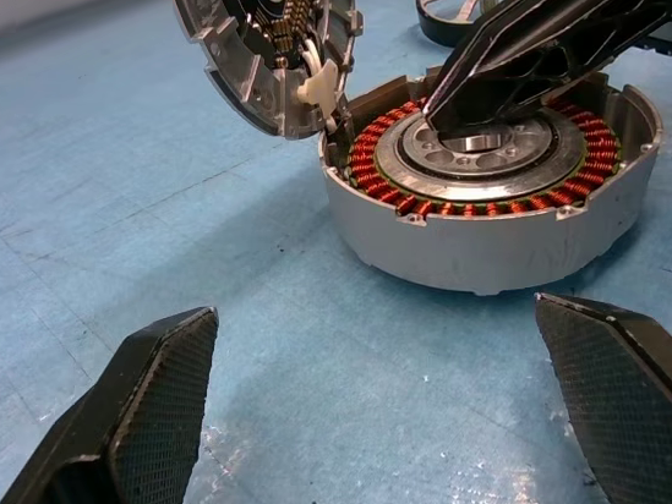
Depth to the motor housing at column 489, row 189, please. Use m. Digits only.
0.125
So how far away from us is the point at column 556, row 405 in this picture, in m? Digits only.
0.107
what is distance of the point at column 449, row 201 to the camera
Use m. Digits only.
0.126
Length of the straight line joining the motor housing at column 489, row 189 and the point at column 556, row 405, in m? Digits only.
0.055
